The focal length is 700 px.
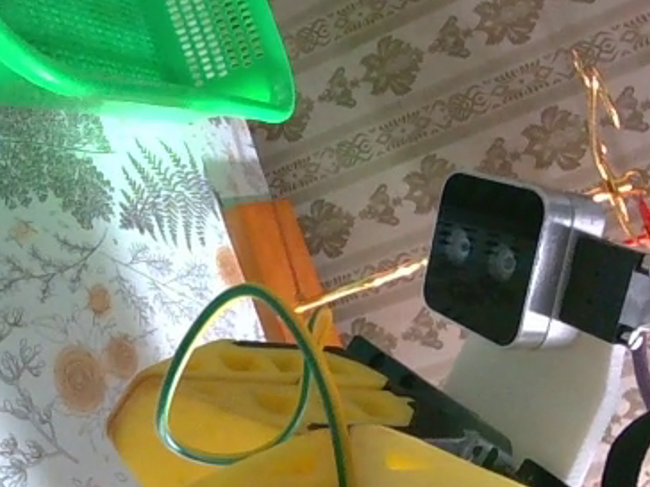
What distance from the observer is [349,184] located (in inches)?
30.69

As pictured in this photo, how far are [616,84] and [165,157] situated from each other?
445 millimetres

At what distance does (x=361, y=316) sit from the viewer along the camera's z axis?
2.554 feet

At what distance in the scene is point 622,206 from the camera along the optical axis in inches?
21.83

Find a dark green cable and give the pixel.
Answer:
(238, 295)

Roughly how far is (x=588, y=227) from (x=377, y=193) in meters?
0.60

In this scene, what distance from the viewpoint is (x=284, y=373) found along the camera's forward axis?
0.16 metres

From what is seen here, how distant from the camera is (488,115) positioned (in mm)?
724

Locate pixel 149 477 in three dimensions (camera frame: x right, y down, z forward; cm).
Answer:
(-3.5, 4.6, 13.9)

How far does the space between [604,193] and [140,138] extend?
0.38 meters

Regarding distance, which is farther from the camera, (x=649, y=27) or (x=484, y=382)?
(x=649, y=27)

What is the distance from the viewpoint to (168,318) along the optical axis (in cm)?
50.2

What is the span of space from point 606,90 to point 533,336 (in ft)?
1.92

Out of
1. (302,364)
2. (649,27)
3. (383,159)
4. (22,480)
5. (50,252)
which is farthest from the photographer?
(383,159)

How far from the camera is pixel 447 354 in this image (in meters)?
0.75

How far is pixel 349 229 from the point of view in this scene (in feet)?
2.56

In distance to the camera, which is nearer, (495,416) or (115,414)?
(115,414)

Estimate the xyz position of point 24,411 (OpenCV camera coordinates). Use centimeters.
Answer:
(-15.4, 8.6, 36.3)
